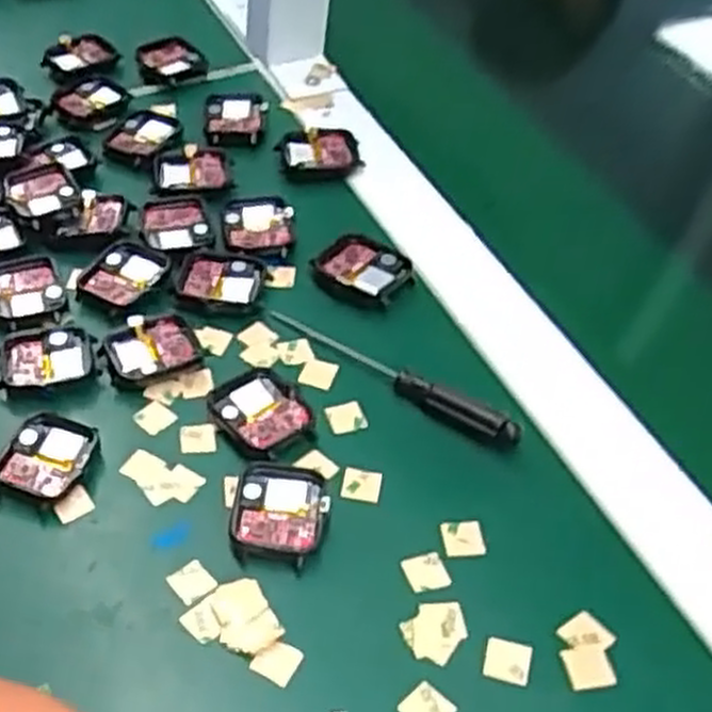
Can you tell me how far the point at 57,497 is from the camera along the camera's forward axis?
0.341 metres

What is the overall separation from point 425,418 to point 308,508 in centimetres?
7.8

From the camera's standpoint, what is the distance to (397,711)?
302mm

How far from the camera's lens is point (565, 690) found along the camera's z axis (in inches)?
12.55

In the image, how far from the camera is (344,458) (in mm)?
381

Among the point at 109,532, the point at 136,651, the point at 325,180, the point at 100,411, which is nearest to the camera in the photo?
the point at 136,651

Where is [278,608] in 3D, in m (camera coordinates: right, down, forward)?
(-0.029, 0.098, 0.324)

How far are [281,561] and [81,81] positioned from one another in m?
0.371

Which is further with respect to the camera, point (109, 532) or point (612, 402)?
point (612, 402)

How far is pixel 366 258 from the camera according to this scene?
467 millimetres

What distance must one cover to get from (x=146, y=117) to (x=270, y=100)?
0.079 m

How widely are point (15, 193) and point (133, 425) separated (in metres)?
0.172

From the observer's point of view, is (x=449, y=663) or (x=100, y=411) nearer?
(x=449, y=663)

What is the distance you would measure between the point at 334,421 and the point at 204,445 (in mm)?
61

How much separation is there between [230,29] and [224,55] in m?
0.043

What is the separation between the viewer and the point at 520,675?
317 mm

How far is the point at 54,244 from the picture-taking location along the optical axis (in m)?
0.455

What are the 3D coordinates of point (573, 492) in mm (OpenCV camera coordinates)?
(89, 60, 383)

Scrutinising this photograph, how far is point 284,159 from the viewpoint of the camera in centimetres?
52.8

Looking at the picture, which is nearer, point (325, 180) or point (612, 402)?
point (612, 402)

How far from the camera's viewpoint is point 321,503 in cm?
35.2

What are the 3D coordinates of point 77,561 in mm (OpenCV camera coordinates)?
(-112, 82, 325)

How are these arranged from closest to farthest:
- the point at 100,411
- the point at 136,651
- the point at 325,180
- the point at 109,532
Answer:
the point at 136,651 < the point at 109,532 < the point at 100,411 < the point at 325,180
